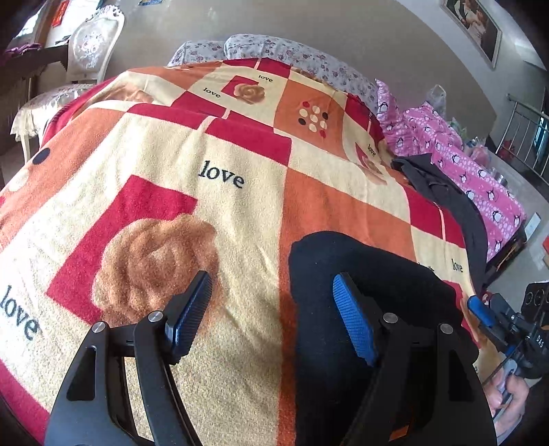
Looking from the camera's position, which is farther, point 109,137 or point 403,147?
point 403,147

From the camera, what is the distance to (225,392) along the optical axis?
95mm

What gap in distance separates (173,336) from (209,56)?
1007mm

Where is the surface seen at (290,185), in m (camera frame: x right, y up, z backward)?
(0.023, 0.049, -0.261)

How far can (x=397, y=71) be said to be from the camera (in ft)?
3.068

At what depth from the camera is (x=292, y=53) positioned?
2.337 ft

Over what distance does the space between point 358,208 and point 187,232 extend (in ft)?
0.768

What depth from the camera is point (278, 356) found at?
126mm

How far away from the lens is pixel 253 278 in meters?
0.170

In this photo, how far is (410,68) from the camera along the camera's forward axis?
2.948 ft

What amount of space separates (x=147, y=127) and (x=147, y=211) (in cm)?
14.0

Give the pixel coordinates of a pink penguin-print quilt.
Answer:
[460, 154]

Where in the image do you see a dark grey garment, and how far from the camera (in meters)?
(443, 196), 0.584 meters

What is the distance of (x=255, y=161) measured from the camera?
0.259m

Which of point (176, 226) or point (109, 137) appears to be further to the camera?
point (109, 137)

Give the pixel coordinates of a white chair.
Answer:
[69, 75]

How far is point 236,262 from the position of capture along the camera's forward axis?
175 millimetres

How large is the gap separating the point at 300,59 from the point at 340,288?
987 mm

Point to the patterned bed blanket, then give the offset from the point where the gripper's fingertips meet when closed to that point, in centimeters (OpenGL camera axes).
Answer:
(220, 178), offset (-5.7, 8.5, -9.6)

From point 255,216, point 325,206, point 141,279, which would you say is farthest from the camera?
point 325,206

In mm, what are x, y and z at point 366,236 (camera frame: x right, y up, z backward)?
(130, -17, -270)

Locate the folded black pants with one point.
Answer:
(364, 281)
